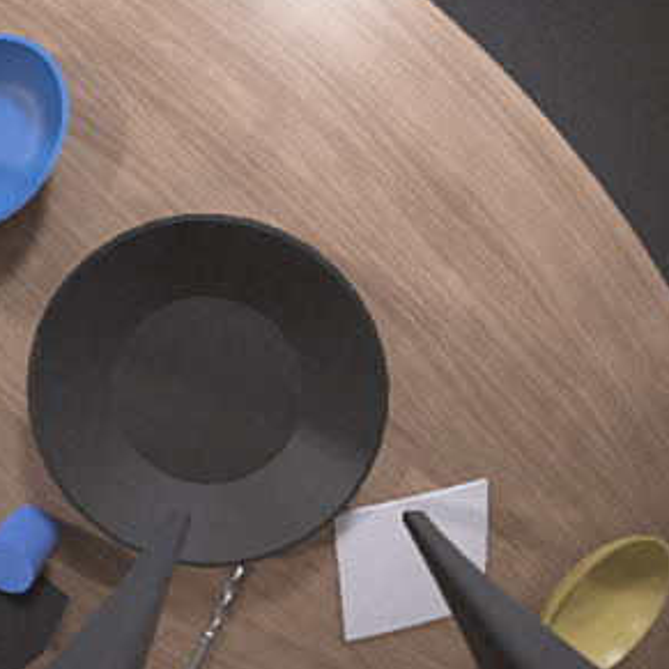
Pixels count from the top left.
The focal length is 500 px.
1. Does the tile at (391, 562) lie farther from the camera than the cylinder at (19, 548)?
yes
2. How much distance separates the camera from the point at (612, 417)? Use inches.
approx. 10.8 in
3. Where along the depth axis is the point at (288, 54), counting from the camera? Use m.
approx. 0.215 m
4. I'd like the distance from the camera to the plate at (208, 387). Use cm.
approx. 21.9 cm
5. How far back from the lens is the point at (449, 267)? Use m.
approx. 0.242 m
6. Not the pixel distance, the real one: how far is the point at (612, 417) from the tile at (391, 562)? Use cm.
approx. 15.7 cm
